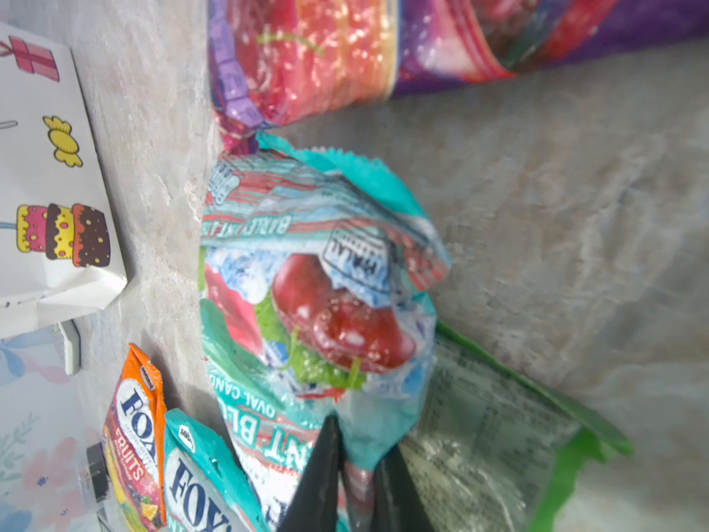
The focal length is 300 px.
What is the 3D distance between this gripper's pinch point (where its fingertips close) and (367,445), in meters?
0.023

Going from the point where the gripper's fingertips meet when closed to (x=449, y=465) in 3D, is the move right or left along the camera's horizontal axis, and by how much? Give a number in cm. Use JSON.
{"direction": "right", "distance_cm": 3.1}

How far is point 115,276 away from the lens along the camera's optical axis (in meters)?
0.249

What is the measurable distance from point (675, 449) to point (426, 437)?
6.3 cm

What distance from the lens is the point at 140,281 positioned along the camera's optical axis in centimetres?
25.9

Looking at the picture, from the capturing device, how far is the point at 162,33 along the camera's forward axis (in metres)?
0.179

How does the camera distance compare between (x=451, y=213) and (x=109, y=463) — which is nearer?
(x=451, y=213)

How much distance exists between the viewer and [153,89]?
0.195 m

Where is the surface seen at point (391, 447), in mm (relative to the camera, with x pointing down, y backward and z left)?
(44, -77, -10)

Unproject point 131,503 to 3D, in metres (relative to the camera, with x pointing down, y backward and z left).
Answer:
(0.194, -0.261, 0.194)

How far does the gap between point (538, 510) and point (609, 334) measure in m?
0.051

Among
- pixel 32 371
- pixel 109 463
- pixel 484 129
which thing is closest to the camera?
pixel 484 129

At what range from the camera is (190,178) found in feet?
0.607

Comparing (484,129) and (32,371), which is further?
(32,371)

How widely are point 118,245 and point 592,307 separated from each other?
343 millimetres

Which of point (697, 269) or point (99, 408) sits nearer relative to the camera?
point (697, 269)

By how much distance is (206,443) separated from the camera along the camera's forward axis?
0.184m

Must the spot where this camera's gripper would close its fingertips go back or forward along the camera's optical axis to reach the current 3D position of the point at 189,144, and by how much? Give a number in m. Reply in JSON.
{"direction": "forward", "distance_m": 0.086}

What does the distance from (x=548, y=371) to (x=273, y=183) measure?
3.70 inches

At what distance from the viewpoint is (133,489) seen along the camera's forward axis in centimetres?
25.4

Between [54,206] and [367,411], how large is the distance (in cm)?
28.9

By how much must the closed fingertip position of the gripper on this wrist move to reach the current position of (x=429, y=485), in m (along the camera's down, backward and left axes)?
(0.020, -0.007, -0.026)

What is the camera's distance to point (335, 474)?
7.2cm

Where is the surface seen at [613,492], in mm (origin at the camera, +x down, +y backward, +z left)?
(59, -82, -72)

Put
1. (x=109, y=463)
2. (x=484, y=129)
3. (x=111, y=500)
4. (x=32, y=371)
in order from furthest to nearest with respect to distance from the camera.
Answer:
(x=32, y=371), (x=111, y=500), (x=109, y=463), (x=484, y=129)

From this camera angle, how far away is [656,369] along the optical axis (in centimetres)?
7.2

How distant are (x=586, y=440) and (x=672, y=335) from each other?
1.25 inches
